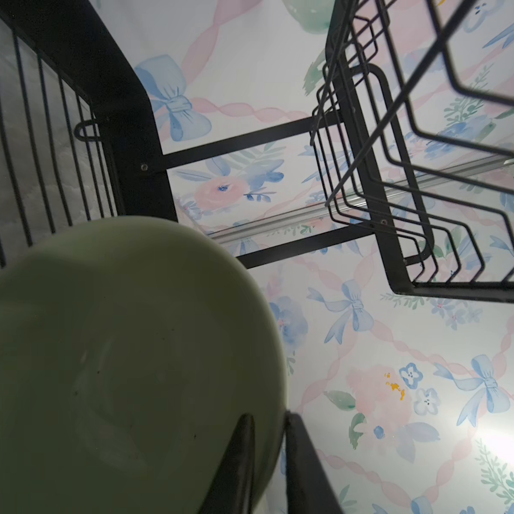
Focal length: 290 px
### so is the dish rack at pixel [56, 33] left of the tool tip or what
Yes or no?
yes

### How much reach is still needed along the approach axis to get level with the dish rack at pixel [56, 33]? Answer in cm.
15.0 cm

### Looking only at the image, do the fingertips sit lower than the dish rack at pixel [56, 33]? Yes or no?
yes

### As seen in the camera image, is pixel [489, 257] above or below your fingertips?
above

